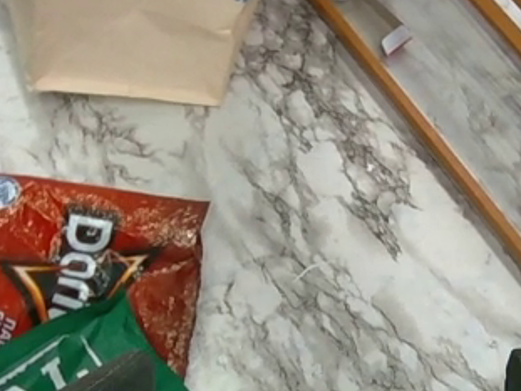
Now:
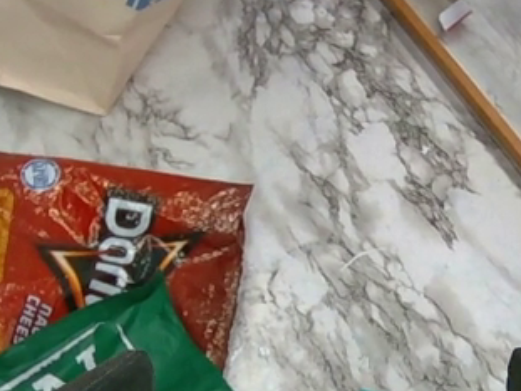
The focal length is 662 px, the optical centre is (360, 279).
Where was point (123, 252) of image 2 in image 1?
[84, 267]
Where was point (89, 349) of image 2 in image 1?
[54, 361]
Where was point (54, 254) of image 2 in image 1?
[16, 269]
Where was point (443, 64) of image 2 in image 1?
[385, 86]
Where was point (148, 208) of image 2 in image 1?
[108, 225]
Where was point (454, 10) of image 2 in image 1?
[396, 36]
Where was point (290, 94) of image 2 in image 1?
[242, 114]
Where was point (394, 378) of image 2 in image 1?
[345, 382]
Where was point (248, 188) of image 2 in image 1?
[205, 205]
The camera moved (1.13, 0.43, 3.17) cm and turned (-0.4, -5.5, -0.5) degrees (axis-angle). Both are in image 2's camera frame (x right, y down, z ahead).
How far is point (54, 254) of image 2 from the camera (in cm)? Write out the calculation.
Same point in image 1: (16, 269)
Lens distortion: small
With the camera's turn undone = (16, 269) rotated by (0.4, 5.5, 0.5) degrees = (93, 262)
Shift in x = 93 - 54 = 39 px
Pixels from centre = 93 - 360 = -267 px
Depth = (focal length * move right - pixels from centre * move ahead) / shift = (662 * 1.13 - (-267) * 3.17) / 39 = (748.06 - (-846.39)) / 39 = 1594.45 / 39 = 40.9 cm
